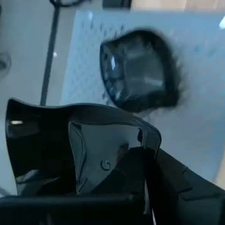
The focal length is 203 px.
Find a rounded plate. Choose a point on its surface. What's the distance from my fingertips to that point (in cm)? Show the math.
Where the fingertips would meet: at (141, 149), depth ≈ 11.0 cm
Rounded plate: at (137, 69), depth ≈ 21.1 cm
Ahead = object depth - fingertip depth = 21.1 - 11.0 = 10.1 cm
Right of the fingertips ≈ 0.5 cm
Down from the fingertips ≈ -6.6 cm
Straight-line distance = sqrt(ahead^2 + right^2 + down^2) = sqrt(10.1^2 + 0.5^2 + (-6.6)^2) = 12.1 cm
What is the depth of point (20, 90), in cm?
188.5
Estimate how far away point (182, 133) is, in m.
0.219
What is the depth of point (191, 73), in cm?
21.4
